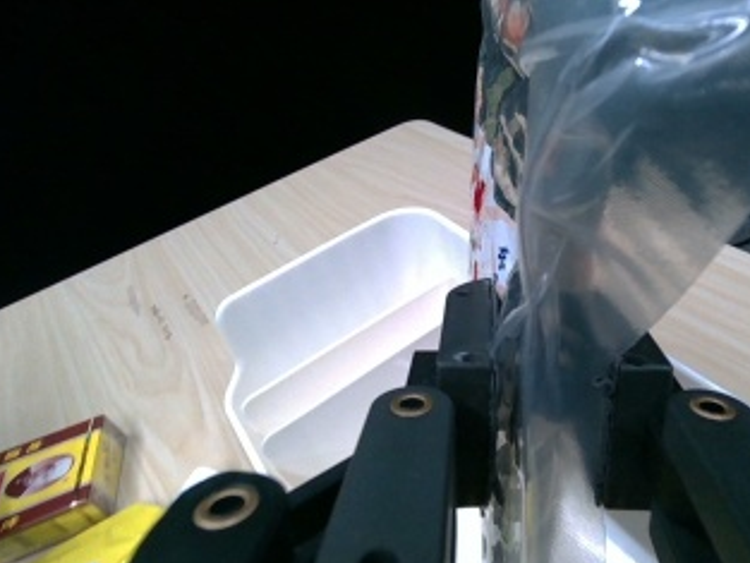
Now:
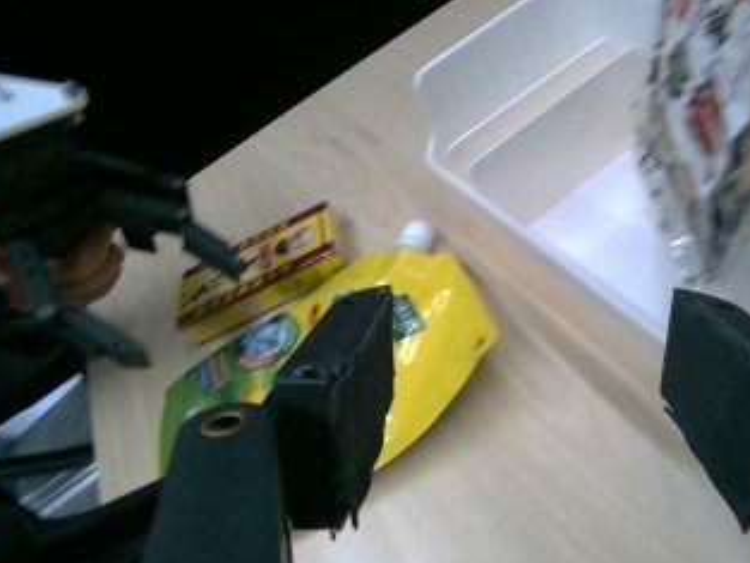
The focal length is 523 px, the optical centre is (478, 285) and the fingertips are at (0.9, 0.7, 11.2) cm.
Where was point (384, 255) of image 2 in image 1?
[159, 509]
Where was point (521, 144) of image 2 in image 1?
[330, 413]
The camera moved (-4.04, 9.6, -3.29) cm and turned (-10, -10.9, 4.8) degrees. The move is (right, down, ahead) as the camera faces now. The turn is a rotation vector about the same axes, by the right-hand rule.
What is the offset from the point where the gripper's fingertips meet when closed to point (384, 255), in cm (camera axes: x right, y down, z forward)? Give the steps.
Match in image 1: (159, 509)
Lens distortion: small
Without the rotation = (159, 509) rotated by (10, 10.9, -4.8) degrees = (309, 412)
Disparity in y = 412 − 255 = 157 px
Pixels from centre = 412 − 285 = 127 px
Depth = (focal length × move down − pixels from centre × move ahead) ÷ disparity = (523 × 9.6 − 127 × (-3.29)) ÷ 157 = (5020.8 − (-417.83)) ÷ 157 = 5438.63 ÷ 157 = 34.6 cm
Right of the camera = (x − centre x) × depth ÷ focal length = (384 − 478) × 34.6 ÷ 523 = -6.2 cm
Down from the camera = (y − centre y) × depth ÷ focal length = (255 − 285) × 34.6 ÷ 523 = -2.0 cm
Offset = (right, down, depth) − fingertips = (-6.2, -2.0, 34.6) − (0.9, 0.7, 11.2) = (-7.1, -2.7, 23.4) cm
Between the fingers? no
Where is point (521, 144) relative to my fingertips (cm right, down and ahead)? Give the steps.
Match in image 1: (330, 413)
Lens distortion: small
Without the rotation = (330, 413) rotated by (10, 10.9, -4.8) degrees = (443, 324)
Disparity in y = 324 − 144 = 180 px
Pixels from centre = 324 − 285 = 39 px
Depth = (focal length × move down − pixels from centre × move ahead) ÷ disparity = (523 × 9.6 − 39 × (-3.29)) ÷ 180 = (5020.8 − (-128.31)) ÷ 180 = 5149.11 ÷ 180 = 28.6 cm
Right of the camera = (x − centre x) × depth ÷ focal length = (521 − 478) × 28.6 ÷ 523 = 2.4 cm
Down from the camera = (y − centre y) × depth ÷ focal length = (144 − 285) × 28.6 ÷ 523 = -7.7 cm
Offset = (right, down, depth) − fingertips = (2.4, -7.7, 28.6) − (0.9, 0.7, 11.2) = (1.5, -8.4, 17.4) cm
Between the fingers? no
